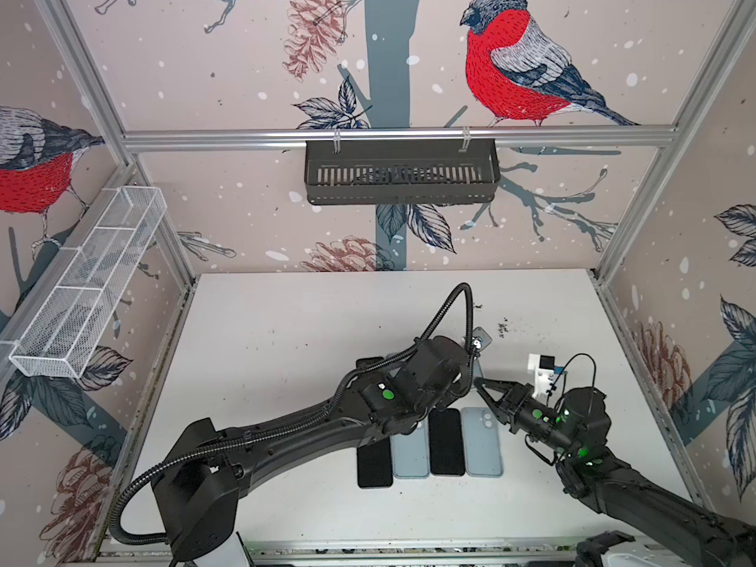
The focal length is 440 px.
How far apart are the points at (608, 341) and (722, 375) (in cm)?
27.8
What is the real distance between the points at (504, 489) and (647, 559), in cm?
30.3
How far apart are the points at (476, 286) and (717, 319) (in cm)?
54.5
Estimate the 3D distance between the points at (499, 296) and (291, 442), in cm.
86.7
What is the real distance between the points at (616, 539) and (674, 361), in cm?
50.5
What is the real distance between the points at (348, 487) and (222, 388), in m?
0.37
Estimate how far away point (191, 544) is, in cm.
44.4
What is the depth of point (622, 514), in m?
0.59
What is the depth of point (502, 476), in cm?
86.9
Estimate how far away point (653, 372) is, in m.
1.07
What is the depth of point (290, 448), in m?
0.48
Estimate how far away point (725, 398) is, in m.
0.84
